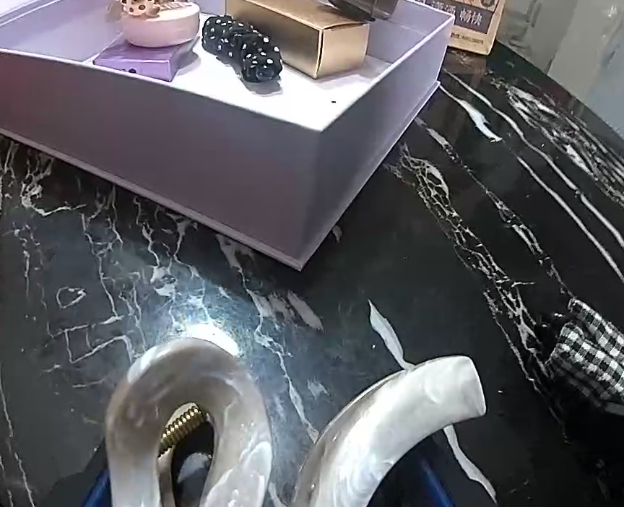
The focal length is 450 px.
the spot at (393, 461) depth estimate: 3 inches
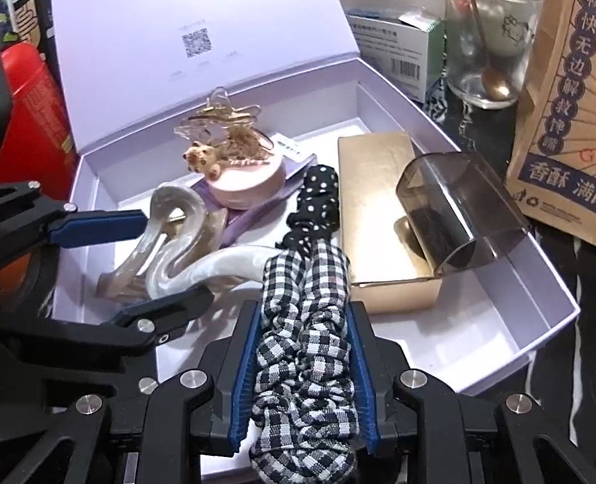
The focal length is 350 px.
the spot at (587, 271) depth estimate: 7 inches
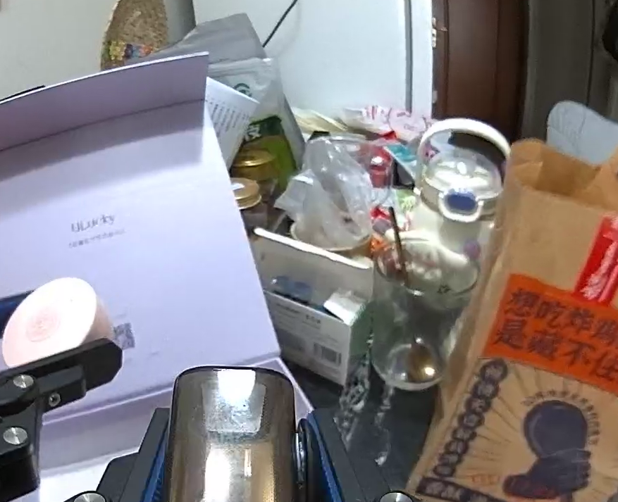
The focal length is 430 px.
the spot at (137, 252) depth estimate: 12 inches
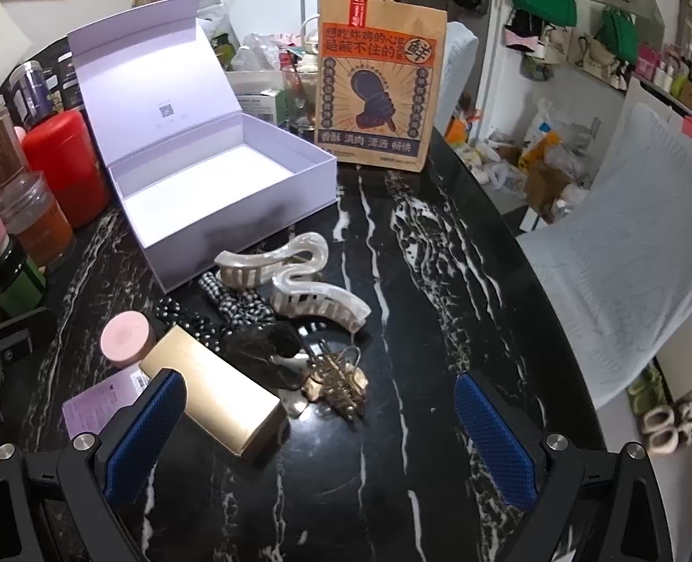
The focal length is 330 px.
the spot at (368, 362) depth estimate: 10 inches
